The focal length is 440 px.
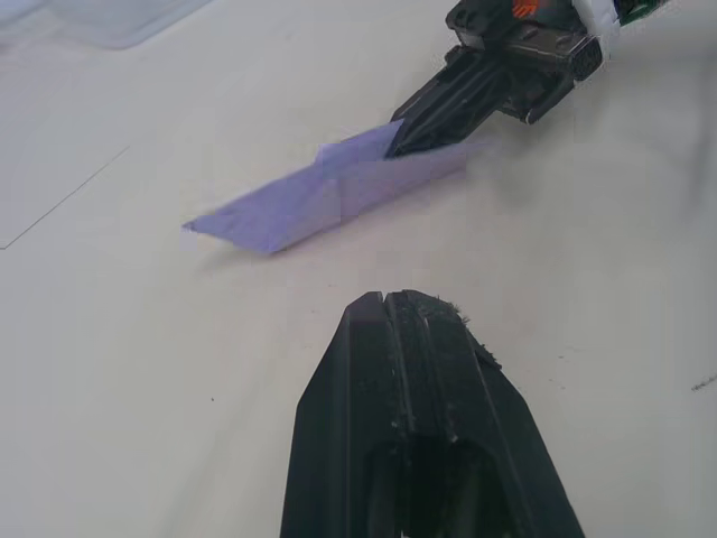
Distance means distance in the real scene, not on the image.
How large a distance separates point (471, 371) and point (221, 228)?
0.574 feet

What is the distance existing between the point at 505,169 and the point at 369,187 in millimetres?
74

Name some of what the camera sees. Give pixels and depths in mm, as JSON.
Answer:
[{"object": "airplane", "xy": [324, 202], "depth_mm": 210}]

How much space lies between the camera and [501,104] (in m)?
0.201

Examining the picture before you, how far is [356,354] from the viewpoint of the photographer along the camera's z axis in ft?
0.221

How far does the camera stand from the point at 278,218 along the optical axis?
211 mm

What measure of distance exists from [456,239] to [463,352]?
144mm

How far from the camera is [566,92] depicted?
18.8 cm

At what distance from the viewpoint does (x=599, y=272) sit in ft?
0.590

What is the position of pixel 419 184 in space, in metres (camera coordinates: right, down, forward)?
(0.031, -0.043, 0.226)

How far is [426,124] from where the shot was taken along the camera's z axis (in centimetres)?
20.3

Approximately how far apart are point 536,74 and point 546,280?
0.284 ft

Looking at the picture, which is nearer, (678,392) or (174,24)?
(678,392)

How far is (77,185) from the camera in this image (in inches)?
12.14

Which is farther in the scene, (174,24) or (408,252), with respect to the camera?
(174,24)

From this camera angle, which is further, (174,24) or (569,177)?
(174,24)

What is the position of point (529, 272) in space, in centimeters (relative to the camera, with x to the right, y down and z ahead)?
(7.2, 0.2, 18.6)

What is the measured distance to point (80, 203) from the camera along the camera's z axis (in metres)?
0.294
